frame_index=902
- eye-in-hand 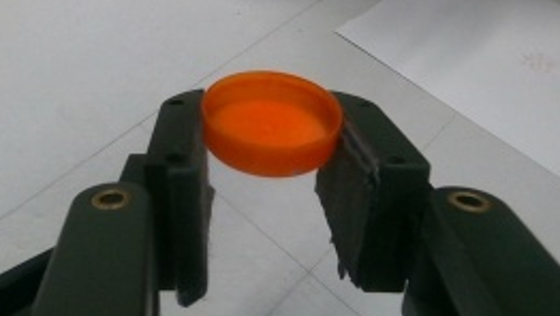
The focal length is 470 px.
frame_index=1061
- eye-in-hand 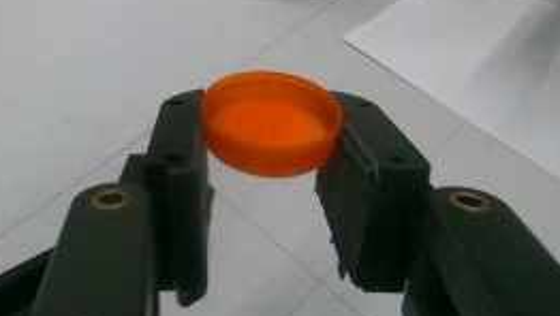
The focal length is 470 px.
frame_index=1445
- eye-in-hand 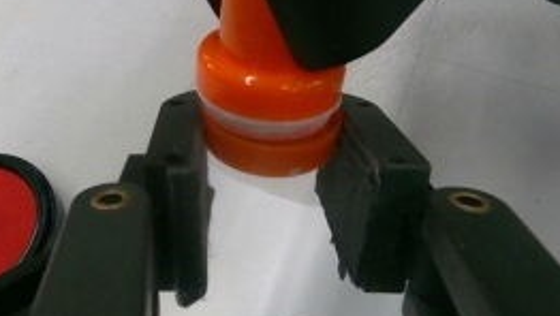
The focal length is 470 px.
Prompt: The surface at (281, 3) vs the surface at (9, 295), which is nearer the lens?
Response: the surface at (9, 295)

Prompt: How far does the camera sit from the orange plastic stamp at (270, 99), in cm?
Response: approx. 9.1 cm

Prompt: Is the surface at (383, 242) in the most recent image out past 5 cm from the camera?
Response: yes

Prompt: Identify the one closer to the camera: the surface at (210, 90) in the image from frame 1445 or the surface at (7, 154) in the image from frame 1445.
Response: the surface at (210, 90) in the image from frame 1445

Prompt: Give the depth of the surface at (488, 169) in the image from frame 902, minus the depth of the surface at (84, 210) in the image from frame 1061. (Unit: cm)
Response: 12.1 cm

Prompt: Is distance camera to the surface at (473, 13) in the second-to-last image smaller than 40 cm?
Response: yes

